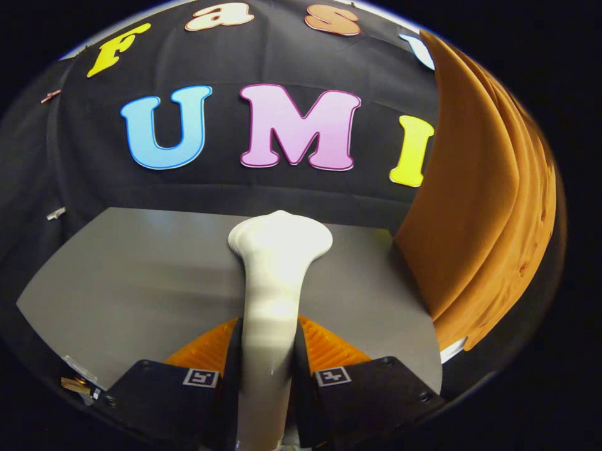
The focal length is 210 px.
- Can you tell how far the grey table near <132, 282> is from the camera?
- Roughly 157 mm.
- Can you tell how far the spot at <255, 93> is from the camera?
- Roughly 446 mm.
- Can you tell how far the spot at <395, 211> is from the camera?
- Roughly 732 mm.
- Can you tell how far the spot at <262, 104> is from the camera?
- Roughly 470 mm.
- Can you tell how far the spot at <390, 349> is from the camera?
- Roughly 139 mm.
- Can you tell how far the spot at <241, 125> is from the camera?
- Roughly 499 mm.
